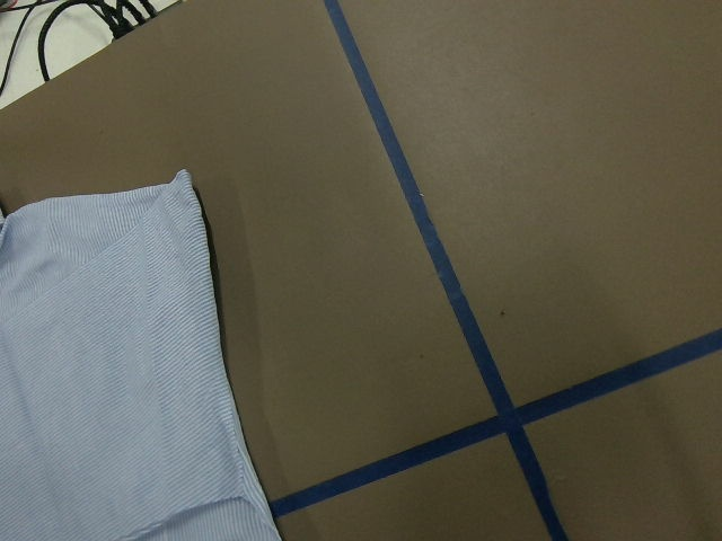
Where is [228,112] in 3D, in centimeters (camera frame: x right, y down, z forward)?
(-10.3, -12.1, 40.1)

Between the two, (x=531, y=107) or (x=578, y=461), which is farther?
(x=531, y=107)

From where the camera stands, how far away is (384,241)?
34.3cm

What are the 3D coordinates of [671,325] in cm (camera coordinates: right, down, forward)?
(16.9, 3.1, 28.5)

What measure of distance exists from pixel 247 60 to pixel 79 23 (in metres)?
0.354

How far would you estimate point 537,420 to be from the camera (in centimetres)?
29.2

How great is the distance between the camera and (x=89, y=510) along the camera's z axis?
0.344 meters

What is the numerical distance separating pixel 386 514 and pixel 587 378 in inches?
5.46

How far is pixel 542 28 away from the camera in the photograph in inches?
13.64

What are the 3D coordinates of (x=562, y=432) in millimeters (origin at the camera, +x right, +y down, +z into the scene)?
(110, 90, 288)

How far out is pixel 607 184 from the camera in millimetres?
312

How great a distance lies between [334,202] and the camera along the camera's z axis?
1.179 ft

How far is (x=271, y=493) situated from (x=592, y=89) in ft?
1.059

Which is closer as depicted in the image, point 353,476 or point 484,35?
point 353,476

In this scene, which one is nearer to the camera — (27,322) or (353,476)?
(353,476)

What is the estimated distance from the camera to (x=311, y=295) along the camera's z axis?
348mm

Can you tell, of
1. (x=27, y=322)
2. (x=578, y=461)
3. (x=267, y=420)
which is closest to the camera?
(x=578, y=461)

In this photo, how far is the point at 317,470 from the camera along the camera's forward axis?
1.048ft

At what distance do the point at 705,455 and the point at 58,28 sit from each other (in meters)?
0.762

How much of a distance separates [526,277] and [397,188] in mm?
102

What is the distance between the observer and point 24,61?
2.082 feet

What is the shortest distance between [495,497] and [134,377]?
24.9cm

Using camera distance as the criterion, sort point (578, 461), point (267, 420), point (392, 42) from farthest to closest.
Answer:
point (392, 42) > point (267, 420) > point (578, 461)
